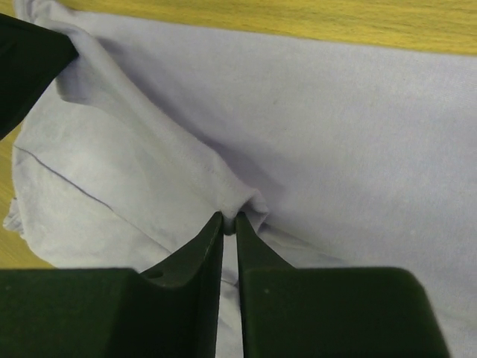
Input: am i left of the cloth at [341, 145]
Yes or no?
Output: Yes
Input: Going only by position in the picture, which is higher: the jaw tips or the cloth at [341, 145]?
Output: The cloth at [341, 145]
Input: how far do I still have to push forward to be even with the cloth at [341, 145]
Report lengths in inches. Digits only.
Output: 1.1
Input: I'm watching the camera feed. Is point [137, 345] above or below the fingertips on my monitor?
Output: Below
